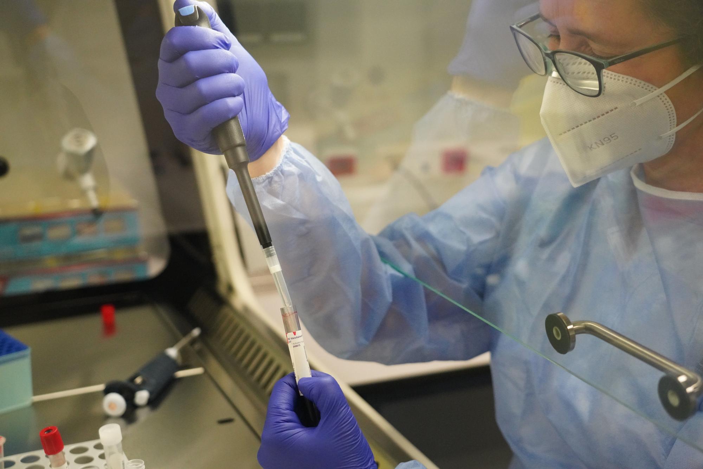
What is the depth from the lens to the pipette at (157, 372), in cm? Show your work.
Edges: (103, 393), (201, 331)
Physical size across the view ≈ 20.3 cm
Size in the image = √((201 − 103)² + (393 − 331)²) = 116 px
Focal length ≈ 540 px
Distance from the camera = focal length × physical size ÷ size in the image = 540 × 20.3 ÷ 116 = 94.5 cm
